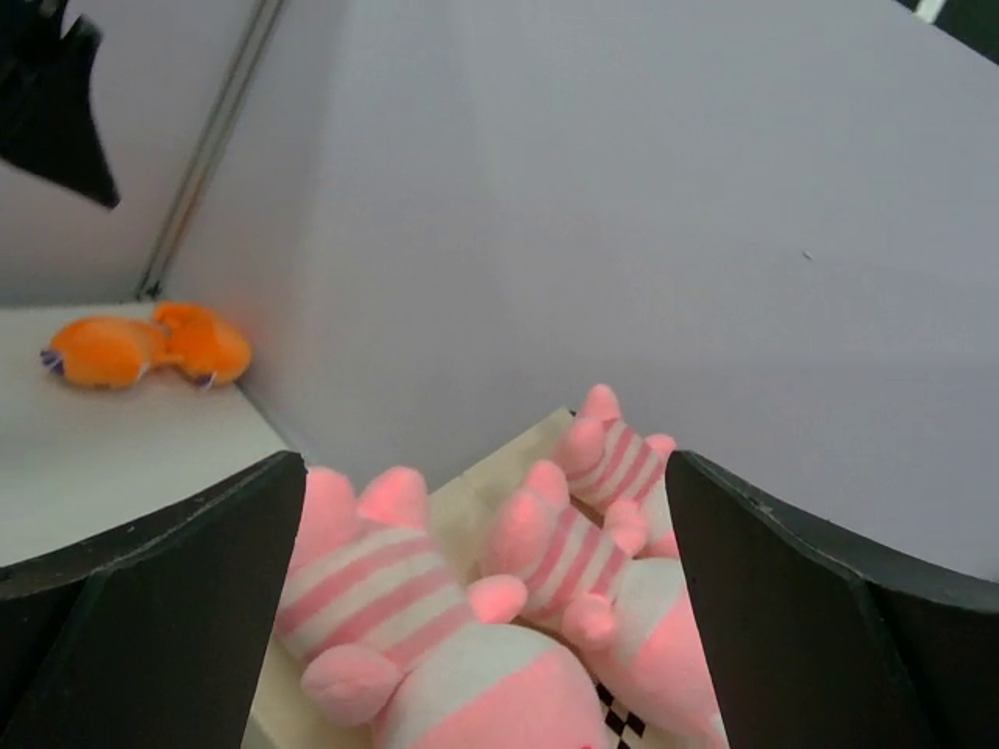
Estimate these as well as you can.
Are my finger tips less than 60 mm off from the hot-pink toy at (x=411, y=654)? Reply YES or NO. -> NO
How far do I need to slide sideways to line up with the small pale-pink striped toy at (x=615, y=467) in mm? Tell me briefly. -> Just about 97 mm right.
How far forward of the tool tip is the small pale-pink striped toy at (x=615, y=467), along the tool axis in mm? Tell me briefly. -> Around 178 mm to go.
